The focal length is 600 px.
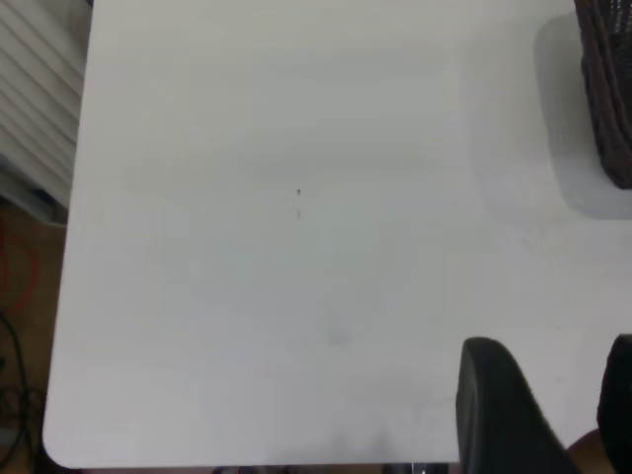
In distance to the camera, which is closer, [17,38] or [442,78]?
[442,78]

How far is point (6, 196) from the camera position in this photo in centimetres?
128.6

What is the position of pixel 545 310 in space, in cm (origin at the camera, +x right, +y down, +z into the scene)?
(17.8, 5.3, 48.6)

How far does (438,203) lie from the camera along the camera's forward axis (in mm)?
526

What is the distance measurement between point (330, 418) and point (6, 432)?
1.150m

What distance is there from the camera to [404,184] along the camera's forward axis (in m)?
0.536

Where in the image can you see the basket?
[608,89]

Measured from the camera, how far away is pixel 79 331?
0.531 m

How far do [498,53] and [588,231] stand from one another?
0.609ft

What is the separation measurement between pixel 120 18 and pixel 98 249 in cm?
24.8

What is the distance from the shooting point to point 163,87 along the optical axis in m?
0.596

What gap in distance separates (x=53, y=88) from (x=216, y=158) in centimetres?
36.4

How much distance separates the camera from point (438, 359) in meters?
0.484

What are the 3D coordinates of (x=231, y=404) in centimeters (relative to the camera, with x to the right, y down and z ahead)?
(-7.4, 13.1, 49.4)

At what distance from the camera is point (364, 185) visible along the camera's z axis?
0.540 meters

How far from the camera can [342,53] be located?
583 millimetres

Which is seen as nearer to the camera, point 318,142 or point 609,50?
point 609,50

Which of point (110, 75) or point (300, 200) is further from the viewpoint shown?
point (110, 75)
